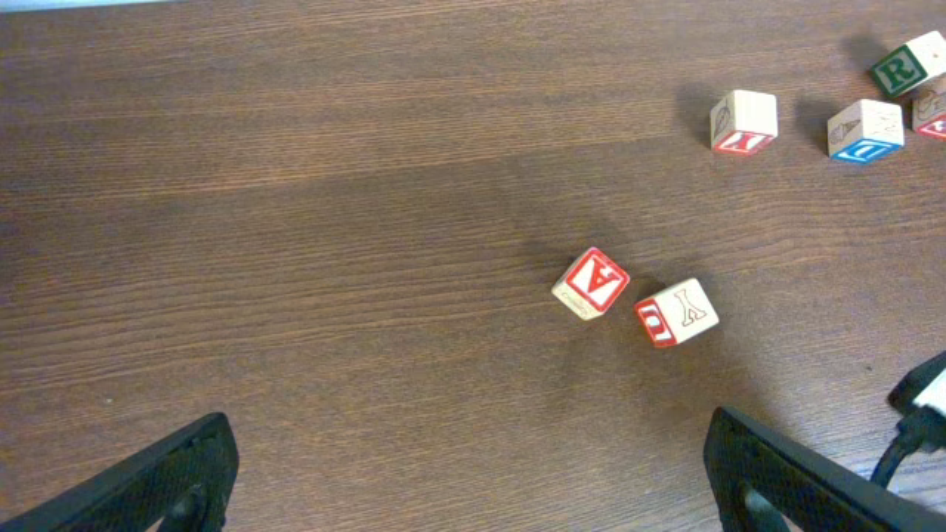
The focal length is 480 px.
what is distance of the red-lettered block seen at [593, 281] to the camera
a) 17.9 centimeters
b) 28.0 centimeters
b)
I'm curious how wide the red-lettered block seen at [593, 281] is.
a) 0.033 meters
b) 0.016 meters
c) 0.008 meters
a)
